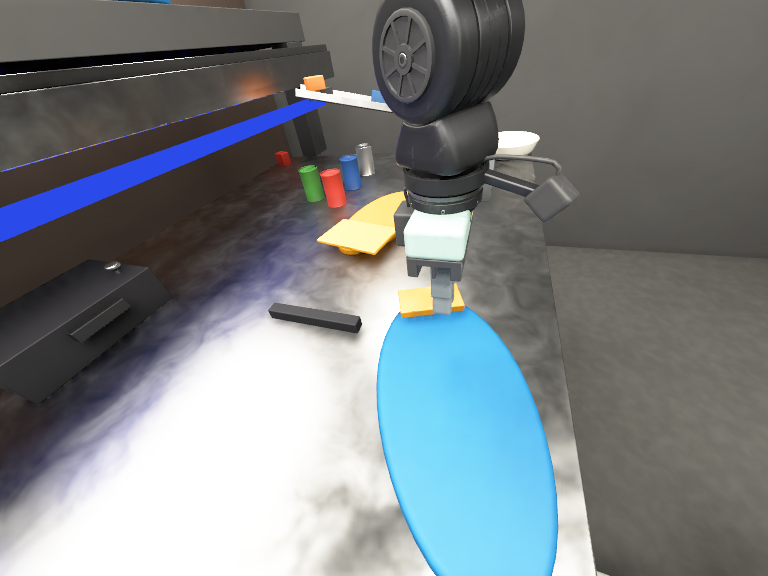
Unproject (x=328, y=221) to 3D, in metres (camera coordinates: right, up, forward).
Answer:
(-0.144, 0.172, 0.735)

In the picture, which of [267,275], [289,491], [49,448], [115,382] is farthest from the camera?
[267,275]

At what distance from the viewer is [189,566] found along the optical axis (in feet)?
0.817

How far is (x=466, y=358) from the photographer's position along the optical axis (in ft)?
1.126

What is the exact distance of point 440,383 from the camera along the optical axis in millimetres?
323

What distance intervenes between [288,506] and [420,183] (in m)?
0.319

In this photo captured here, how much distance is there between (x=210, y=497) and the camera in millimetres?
288

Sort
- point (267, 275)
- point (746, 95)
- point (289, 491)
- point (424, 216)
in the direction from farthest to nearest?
point (746, 95) → point (267, 275) → point (289, 491) → point (424, 216)

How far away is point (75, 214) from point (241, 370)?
1.130 m

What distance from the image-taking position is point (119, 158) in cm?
110.0

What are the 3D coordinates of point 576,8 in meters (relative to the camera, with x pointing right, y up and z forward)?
(0.799, 1.161, 1.179)

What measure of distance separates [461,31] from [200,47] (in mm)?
908

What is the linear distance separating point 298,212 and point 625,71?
1.566 m

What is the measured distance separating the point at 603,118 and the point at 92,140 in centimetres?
188.1

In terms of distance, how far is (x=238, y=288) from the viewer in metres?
0.559

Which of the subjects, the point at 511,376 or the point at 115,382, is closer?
the point at 511,376

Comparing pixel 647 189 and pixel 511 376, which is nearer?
pixel 511 376

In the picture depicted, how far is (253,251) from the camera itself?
665mm

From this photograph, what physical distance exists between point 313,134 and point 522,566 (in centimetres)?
137.6

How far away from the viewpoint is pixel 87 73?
1.517 ft

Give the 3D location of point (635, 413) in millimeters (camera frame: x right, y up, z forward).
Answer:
(915, -456, 1033)

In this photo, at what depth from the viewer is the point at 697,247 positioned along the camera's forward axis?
1.602 metres

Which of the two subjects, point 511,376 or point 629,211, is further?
point 629,211
